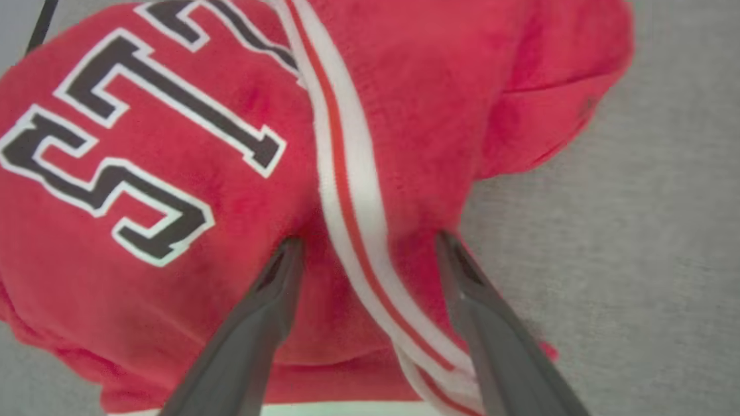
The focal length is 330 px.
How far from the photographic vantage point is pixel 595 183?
0.141m

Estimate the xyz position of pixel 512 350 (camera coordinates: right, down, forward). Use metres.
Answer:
(0.028, 0.028, 0.066)

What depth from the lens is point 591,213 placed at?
0.457ft

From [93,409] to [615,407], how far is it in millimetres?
231

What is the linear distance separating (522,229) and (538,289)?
0.084ft

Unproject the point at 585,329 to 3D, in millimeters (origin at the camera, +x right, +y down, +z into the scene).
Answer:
(88, 50, 135)

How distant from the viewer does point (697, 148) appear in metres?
0.140

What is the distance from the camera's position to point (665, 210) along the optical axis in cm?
13.7

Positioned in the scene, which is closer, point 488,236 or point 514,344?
point 514,344

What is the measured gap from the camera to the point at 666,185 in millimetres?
139

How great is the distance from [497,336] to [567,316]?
89 mm

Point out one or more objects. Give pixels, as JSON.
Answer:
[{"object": "garment", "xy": [150, 270]}]

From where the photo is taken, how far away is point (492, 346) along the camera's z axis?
0.068m

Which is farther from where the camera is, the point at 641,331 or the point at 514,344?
the point at 641,331

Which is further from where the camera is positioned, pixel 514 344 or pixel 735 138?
pixel 735 138

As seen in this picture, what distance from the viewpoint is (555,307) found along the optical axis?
0.136 meters

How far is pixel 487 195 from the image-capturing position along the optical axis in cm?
14.4
